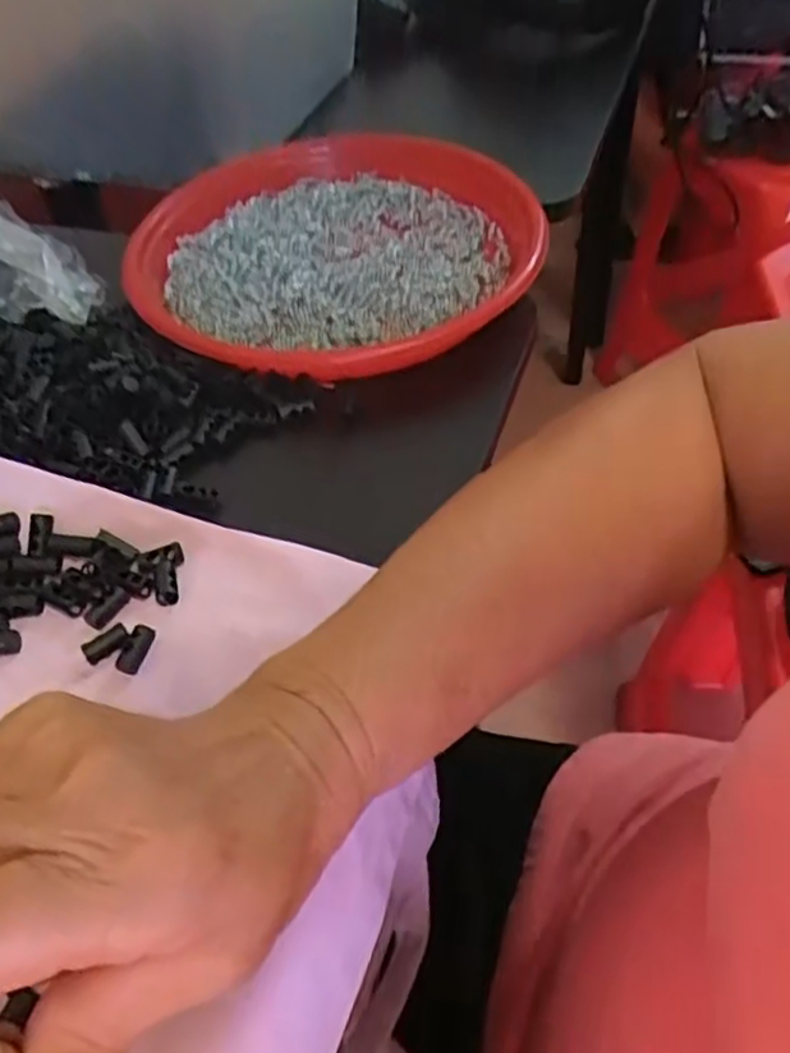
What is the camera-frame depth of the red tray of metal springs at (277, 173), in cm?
48.5
